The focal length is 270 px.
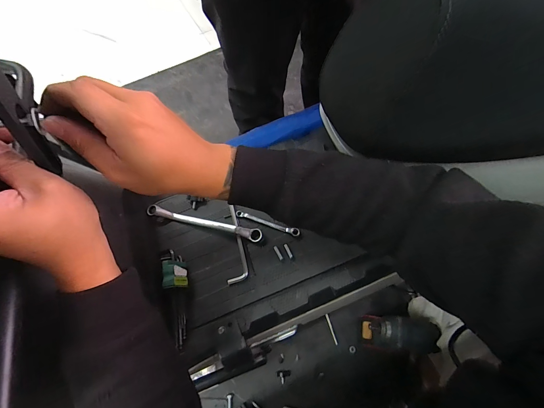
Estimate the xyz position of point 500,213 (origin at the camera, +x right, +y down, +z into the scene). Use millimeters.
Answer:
(182, 7, 220)

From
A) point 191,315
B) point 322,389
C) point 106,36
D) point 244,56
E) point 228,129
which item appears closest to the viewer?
point 191,315

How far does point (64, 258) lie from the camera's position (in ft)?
0.76

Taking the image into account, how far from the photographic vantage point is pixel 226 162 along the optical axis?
271mm

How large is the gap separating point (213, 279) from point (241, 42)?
19.15 inches

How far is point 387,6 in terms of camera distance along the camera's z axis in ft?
0.88

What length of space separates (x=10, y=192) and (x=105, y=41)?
72.22 inches

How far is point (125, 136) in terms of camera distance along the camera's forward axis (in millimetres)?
212

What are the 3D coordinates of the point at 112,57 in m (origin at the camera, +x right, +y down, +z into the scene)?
(-0.888, -0.813, 1.507)

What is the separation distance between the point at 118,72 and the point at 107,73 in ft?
0.19

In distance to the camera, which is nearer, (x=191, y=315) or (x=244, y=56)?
(x=191, y=315)

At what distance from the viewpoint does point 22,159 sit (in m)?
0.23

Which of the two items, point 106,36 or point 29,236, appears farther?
point 106,36

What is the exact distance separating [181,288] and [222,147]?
35.1 cm

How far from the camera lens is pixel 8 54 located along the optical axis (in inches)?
51.36

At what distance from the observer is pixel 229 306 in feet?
1.70

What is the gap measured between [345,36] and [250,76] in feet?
1.19

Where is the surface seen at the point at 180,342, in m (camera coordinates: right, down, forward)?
(-0.162, 0.245, 0.486)

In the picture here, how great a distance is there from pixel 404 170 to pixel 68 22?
7.060ft

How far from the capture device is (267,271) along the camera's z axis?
534mm

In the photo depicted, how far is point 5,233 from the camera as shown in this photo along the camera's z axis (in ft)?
0.66

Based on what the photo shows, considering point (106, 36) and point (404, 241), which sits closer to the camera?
point (404, 241)

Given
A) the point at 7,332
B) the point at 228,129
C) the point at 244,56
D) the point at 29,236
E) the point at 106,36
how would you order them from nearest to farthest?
the point at 29,236, the point at 7,332, the point at 244,56, the point at 228,129, the point at 106,36
